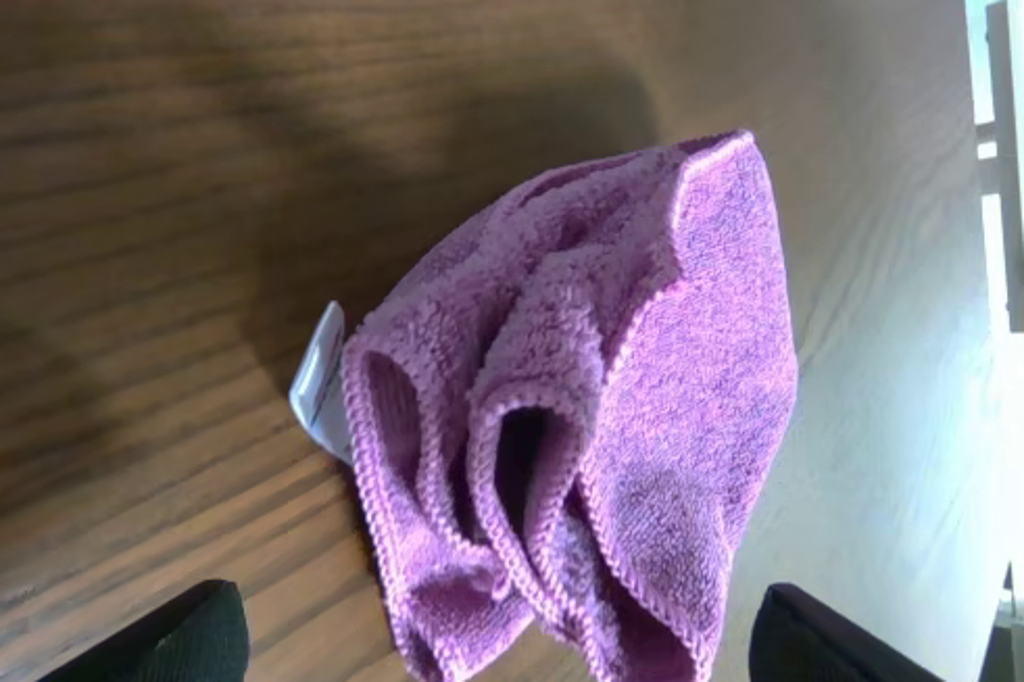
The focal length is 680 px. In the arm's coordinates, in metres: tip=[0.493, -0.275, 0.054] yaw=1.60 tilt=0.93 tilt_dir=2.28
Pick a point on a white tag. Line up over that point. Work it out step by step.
White tag: pixel (313, 393)
Where the gripper would land: (277, 556)
Offset right in the image ~ 0.005 m
Offset up in the image ~ 0.033 m
Image right, in the arm's axes = (cos(yaw), sin(yaw)) = (cos(1.60), sin(1.60)) = (-0.029, 1.000)
Image up, in the arm's axes = (-sin(yaw), cos(yaw)) = (-1.000, -0.029)
Move = offset right * image right + offset up * image up = 0.005 * (-0.029, 1.000) + 0.033 * (-1.000, -0.029) = (-0.033, 0.004) m
Target = tip + move = (0.493, -0.275) + (-0.033, 0.004) = (0.460, -0.271) m
Distance to move = sqrt((-0.033)**2 + 0.004**2) = 0.033 m
Lined up before moving (within 0.02 m)? 0.033 >= 0.02, so no
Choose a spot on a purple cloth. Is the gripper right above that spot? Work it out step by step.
Purple cloth: pixel (574, 372)
Where the gripper would land: (277, 556)
Offset right in the image ~ 0.019 m
Offset up in the image ~ 0.035 m
Image right, in the arm's axes = (cos(yaw), sin(yaw)) = (cos(1.60), sin(1.60)) = (-0.029, 1.000)
Image up, in the arm's axes = (-sin(yaw), cos(yaw)) = (-1.000, -0.029)
Move = offset right * image right + offset up * image up = 0.019 * (-0.029, 1.000) + 0.035 * (-1.000, -0.029) = (-0.036, 0.018) m
Target = tip + move = (0.493, -0.275) + (-0.036, 0.018) = (0.457, -0.257) m
Distance to move = sqrt((-0.036)**2 + 0.018**2) = 0.040 m
Lined up (within 0.02 m)? 0.040 >= 0.02, so no
